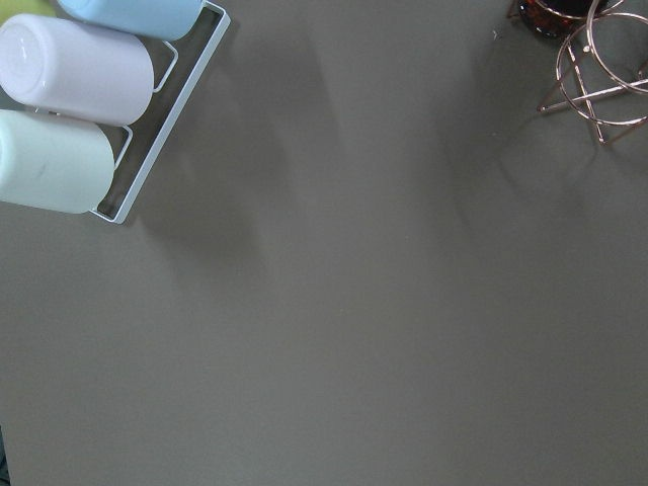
### What is the depth value of point (253, 270)? Write numbers in words.
Four hundred thirty-three millimetres

### If I'm looking through this camera, how far away is point (180, 368)? Write numbers in words.
Four hundred thirty-five millimetres

### At what distance from the camera does point (271, 97) appear? Write numbers in words.
Four hundred forty-four millimetres

### Estimate the distance between the camera and point (645, 43). Write numbers in words.
Four hundred millimetres

